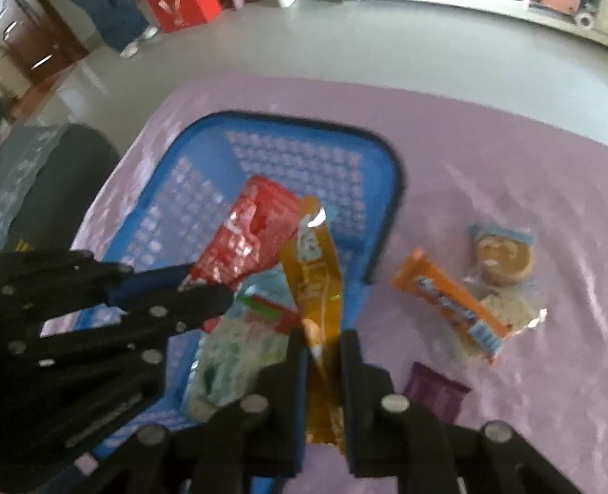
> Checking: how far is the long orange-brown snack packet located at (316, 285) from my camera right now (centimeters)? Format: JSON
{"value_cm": 11.5}
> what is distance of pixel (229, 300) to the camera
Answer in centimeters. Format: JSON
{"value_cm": 16.1}
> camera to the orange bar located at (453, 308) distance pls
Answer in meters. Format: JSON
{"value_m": 0.226}
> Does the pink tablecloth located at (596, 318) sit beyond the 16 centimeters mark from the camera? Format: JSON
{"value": true}
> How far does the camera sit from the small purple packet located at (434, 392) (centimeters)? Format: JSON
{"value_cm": 23.2}
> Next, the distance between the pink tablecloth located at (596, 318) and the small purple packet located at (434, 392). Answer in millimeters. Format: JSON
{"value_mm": 171}
